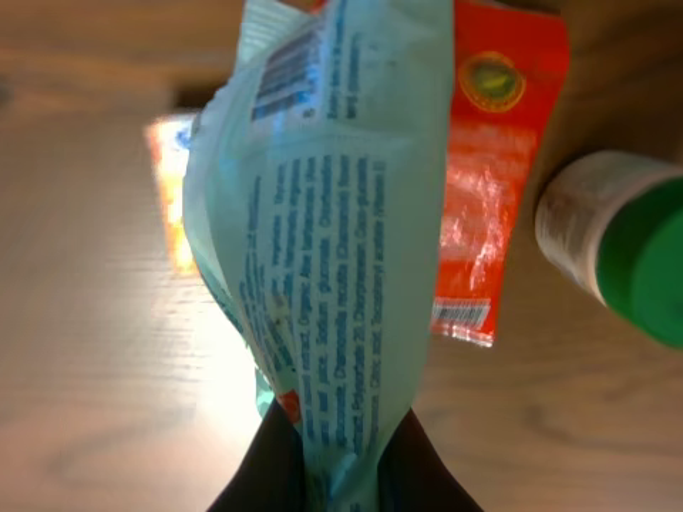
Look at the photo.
Looking through the camera, the spot at (41,269) is about 24.8 cm away.
Looking through the camera, the spot at (622,350) is about 29.1 cm away.
Looking through the camera, the spot at (478,191) is about 21.2 cm away.
Looking through the camera, the spot at (380,60) is about 7.2 cm away.
Looking through the camera, the spot at (497,474) is about 32.1 cm away.
